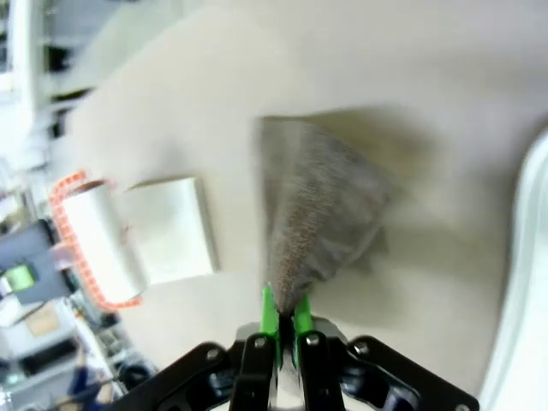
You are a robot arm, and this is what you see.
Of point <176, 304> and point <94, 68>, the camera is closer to point <176, 304>.
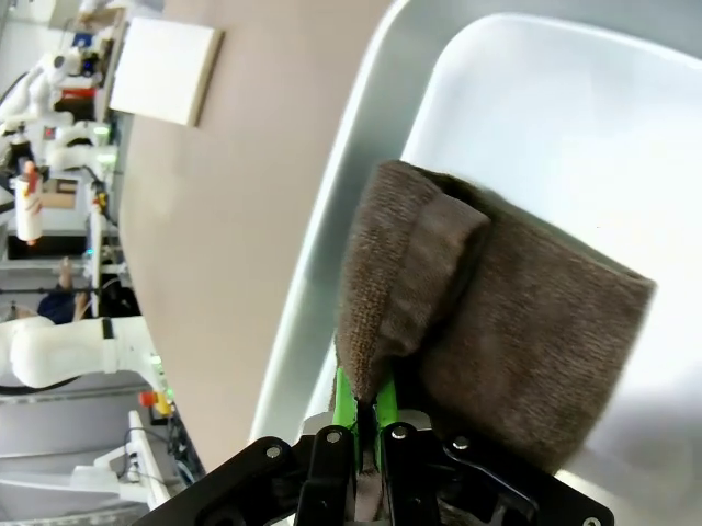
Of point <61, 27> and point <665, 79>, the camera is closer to point <665, 79>.
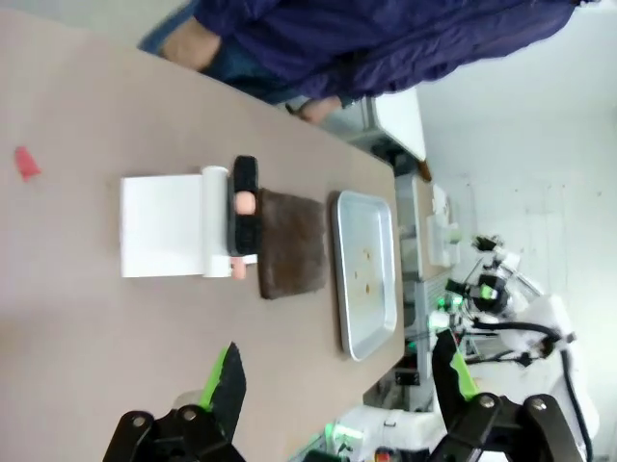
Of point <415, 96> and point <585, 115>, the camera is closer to point <415, 96>.
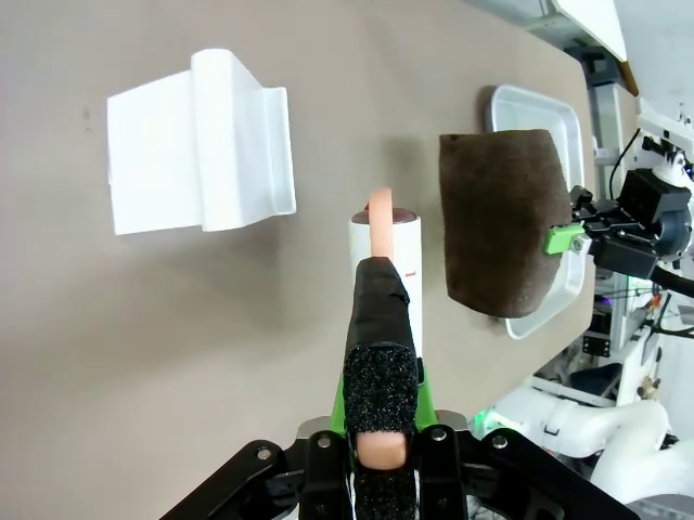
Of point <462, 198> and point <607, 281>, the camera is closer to point <462, 198>.
